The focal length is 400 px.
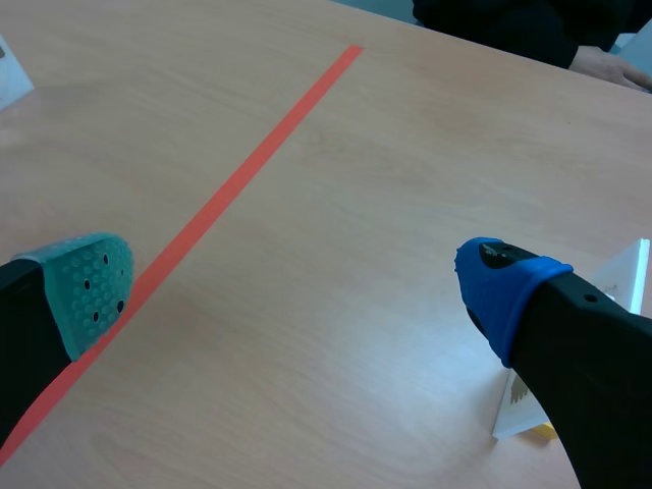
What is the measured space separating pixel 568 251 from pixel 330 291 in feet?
0.755

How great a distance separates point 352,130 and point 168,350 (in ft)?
0.980

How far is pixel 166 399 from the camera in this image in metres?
0.285

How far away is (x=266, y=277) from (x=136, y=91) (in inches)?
12.13

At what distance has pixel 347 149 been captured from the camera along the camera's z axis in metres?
0.438

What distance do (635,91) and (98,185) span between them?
65.5 cm

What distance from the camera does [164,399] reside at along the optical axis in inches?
11.22

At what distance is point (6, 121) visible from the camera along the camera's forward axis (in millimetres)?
434

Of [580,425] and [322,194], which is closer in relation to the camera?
[580,425]

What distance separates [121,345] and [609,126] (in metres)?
0.569

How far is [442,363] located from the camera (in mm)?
310

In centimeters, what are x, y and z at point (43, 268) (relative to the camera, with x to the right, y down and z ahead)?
(-6.0, 0.5, 8.2)

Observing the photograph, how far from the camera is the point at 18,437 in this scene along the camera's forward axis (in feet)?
0.874

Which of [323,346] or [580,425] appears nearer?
[580,425]

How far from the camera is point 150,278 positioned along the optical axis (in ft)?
1.109

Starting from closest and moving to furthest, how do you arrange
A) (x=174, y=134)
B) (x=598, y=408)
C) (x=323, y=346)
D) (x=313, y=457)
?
(x=598, y=408) < (x=313, y=457) < (x=323, y=346) < (x=174, y=134)

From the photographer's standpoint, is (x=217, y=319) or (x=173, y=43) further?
(x=173, y=43)

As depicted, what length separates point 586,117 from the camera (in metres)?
0.482

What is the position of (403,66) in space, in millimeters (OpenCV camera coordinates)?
(95, -234, 528)

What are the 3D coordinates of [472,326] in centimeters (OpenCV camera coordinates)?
(11.5, 6.9, 32.8)

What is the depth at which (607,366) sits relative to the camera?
0.067m

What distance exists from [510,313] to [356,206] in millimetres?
307

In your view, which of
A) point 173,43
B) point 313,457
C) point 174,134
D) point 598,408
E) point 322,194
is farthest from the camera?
point 173,43
